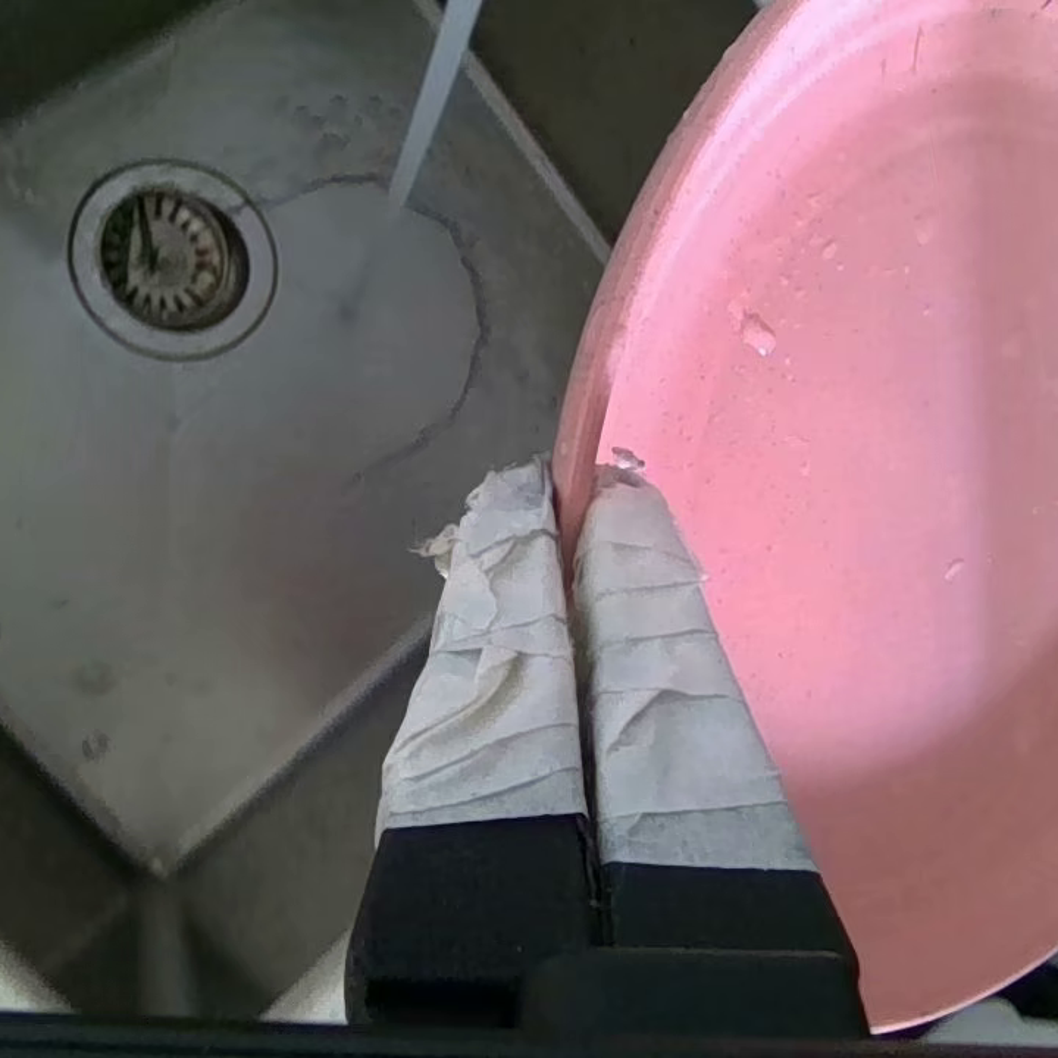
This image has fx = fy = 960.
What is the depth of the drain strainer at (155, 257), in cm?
54.5
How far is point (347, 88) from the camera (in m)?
0.607
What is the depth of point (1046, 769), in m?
0.202
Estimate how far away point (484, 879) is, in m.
0.077
